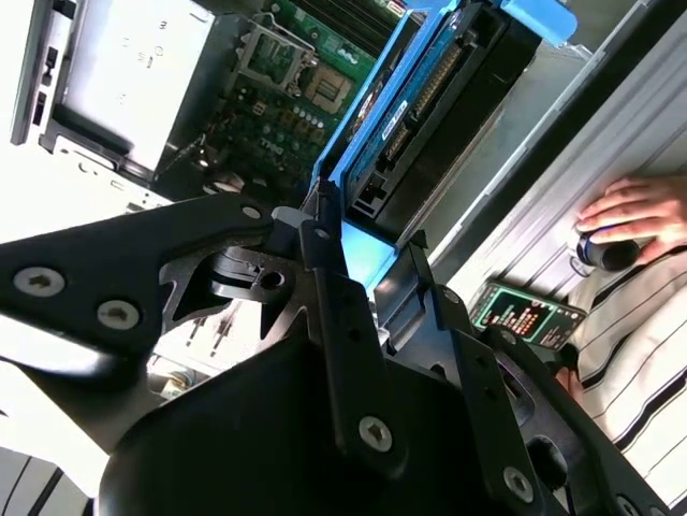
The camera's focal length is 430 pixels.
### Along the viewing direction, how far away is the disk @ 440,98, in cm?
13.4 centimeters

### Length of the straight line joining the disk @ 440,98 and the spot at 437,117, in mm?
6 millimeters

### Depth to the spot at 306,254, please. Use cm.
10.8 centimeters

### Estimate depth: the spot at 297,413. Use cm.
6.9 centimeters

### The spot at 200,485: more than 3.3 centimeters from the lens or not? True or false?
true

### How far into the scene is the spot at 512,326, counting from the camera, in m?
0.599 meters

